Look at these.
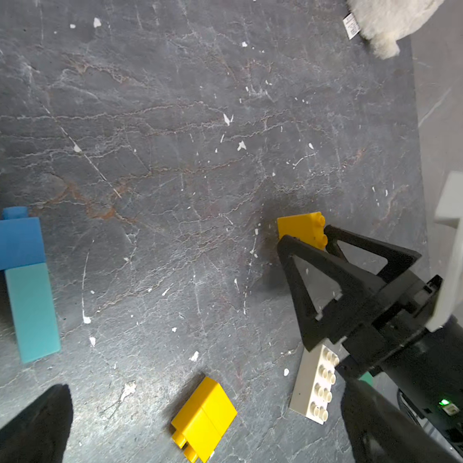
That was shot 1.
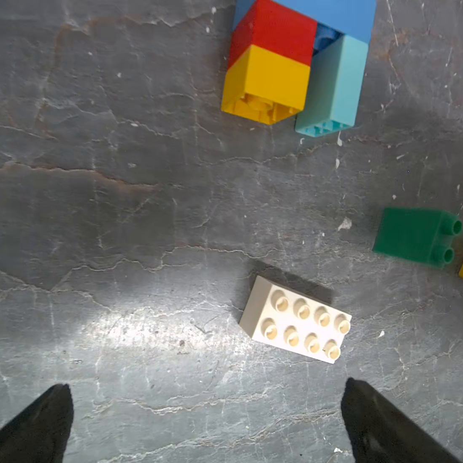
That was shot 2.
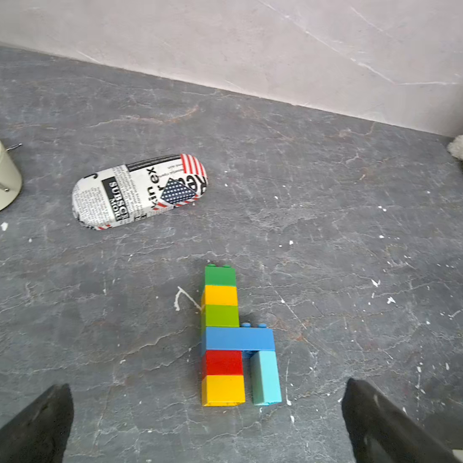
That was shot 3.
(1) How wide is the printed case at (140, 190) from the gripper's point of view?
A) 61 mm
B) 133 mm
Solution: A) 61 mm
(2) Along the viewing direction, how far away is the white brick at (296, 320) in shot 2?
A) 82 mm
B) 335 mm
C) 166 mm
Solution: C) 166 mm
